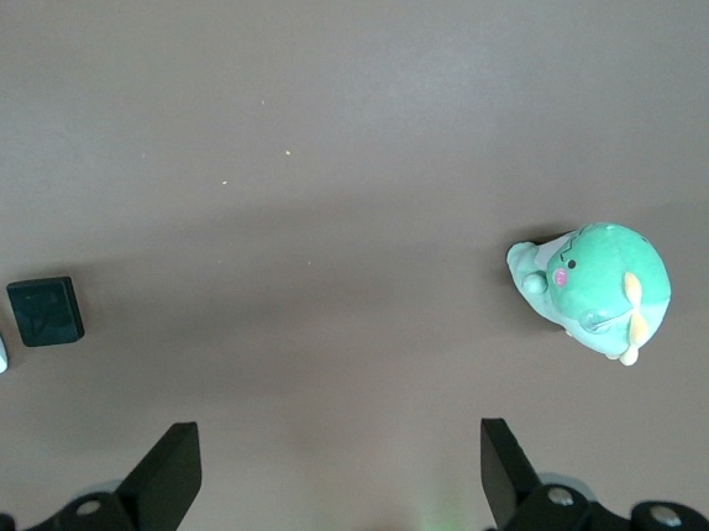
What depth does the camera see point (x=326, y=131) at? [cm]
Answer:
Maybe 54.8 centimeters.
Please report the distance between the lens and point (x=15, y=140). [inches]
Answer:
I'd say 22.3 inches.
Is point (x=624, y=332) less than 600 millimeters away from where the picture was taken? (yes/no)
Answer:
yes
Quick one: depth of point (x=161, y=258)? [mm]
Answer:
Close to 598 millimeters.
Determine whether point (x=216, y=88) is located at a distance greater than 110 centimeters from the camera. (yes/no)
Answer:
no
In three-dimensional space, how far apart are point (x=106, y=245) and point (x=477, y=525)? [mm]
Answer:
That's roughly 630 millimeters.
